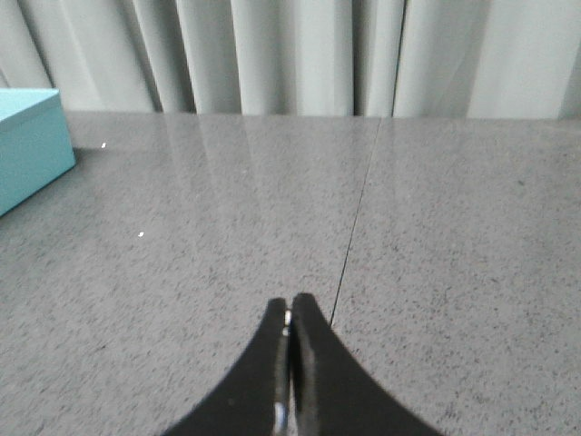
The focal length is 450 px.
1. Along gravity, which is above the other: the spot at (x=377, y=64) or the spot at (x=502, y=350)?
The spot at (x=377, y=64) is higher.
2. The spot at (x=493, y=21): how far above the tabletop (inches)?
It's 5 in up.
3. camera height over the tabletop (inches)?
It's 10 in up.
